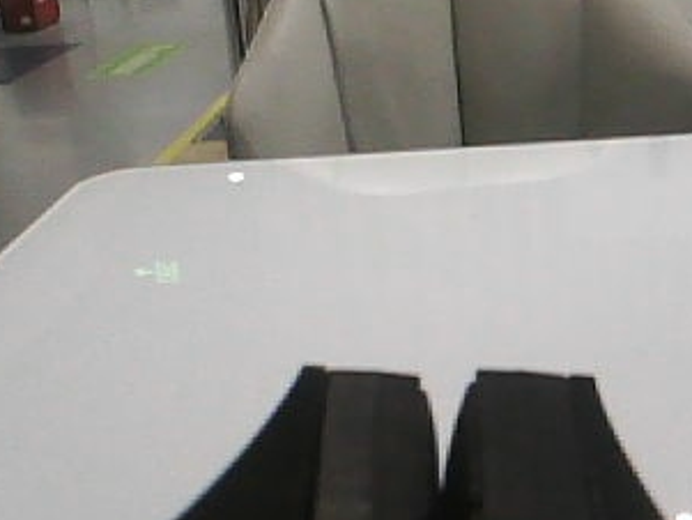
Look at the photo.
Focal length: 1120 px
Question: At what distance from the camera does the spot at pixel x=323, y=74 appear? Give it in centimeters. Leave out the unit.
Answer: 111.9

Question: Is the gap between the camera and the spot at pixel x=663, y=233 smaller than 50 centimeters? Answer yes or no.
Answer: No

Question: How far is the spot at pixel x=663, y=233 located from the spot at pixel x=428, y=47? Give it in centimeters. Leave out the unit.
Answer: 52.0

